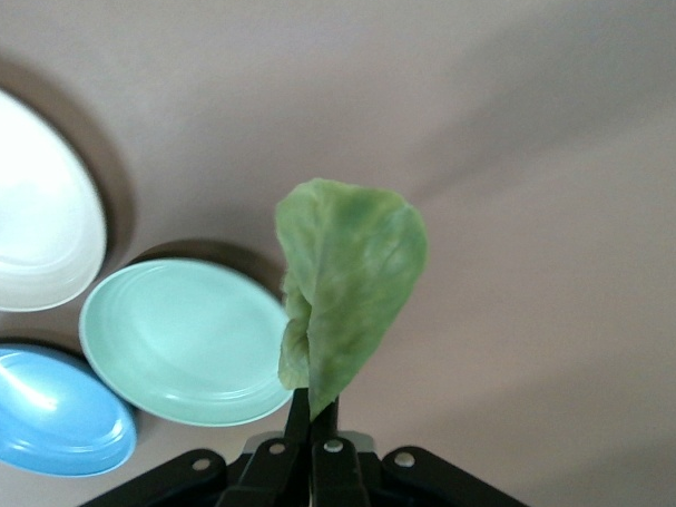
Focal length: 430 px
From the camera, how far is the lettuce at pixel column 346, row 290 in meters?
The camera is 0.140m from the lettuce at pixel column 346, row 290.

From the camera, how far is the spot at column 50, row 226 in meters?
The camera is 0.353m from the spot at column 50, row 226.

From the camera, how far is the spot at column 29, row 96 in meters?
The camera is 0.305m from the spot at column 29, row 96.

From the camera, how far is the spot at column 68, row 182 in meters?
The camera is 0.332m from the spot at column 68, row 182.

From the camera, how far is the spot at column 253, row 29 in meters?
The camera is 0.277m from the spot at column 253, row 29.

